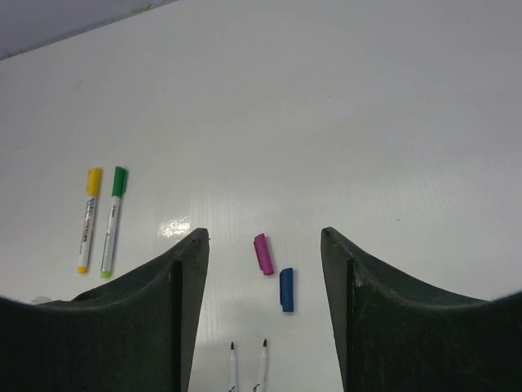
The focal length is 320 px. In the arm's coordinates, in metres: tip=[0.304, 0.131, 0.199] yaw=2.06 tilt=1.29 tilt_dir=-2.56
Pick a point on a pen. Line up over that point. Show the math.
Pen: pixel (120, 173)
Going straight down, the gripper lands at: (321, 282)
Offset right in the image ≈ -0.249 m
Offset up in the image ≈ 0.146 m
Image right, in the arm's axes = (cos(yaw), sin(yaw)) = (cos(2.06), sin(2.06)) = (-0.470, 0.883)
Image up, in the arm's axes = (-sin(yaw), cos(yaw)) = (-0.883, -0.470)
Move = offset right × image right + offset up × image up = -0.249 × (-0.470, 0.883) + 0.146 × (-0.883, -0.470) = (-0.012, -0.288) m
Goal = tip + move = (0.304, 0.131) + (-0.012, -0.288) = (0.292, -0.157) m
Distance to move = √((-0.012)² + (-0.288)²) = 0.288 m
Lined up before moving (within 0.02 m)? 0.288 ≥ 0.02, so no
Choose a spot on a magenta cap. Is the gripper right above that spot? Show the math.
Magenta cap: pixel (259, 240)
Going straight down, the gripper lands at: (321, 282)
Offset right in the image ≈ -0.059 m
Offset up in the image ≈ 0.044 m
Image right, in the arm's axes = (cos(yaw), sin(yaw)) = (cos(2.06), sin(2.06)) = (-0.470, 0.883)
Image up, in the arm's axes = (-sin(yaw), cos(yaw)) = (-0.883, -0.470)
Move = offset right × image right + offset up × image up = -0.059 × (-0.470, 0.883) + 0.044 × (-0.883, -0.470) = (-0.011, -0.073) m
Goal = tip + move = (0.304, 0.131) + (-0.011, -0.073) = (0.293, 0.058) m
Distance to move = √((-0.011)² + (-0.073)²) = 0.074 m
Lined up (within 0.02 m)? 0.074 ≥ 0.02, so no
